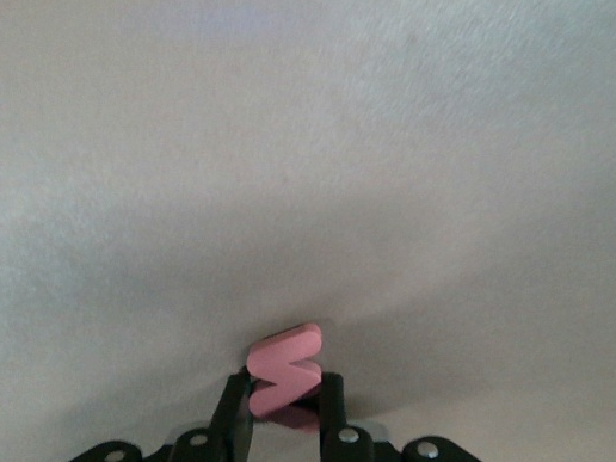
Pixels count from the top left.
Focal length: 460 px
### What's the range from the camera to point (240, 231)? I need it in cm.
Around 15.3 cm.

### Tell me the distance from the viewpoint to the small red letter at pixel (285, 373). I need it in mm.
Approximately 148 mm.

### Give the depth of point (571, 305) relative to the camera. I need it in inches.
Point (571, 305) sits about 6.1 in away.

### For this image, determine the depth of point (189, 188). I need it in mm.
About 151 mm.

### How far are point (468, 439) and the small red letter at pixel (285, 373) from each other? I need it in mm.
I'd say 72 mm.

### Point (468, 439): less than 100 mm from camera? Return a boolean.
False

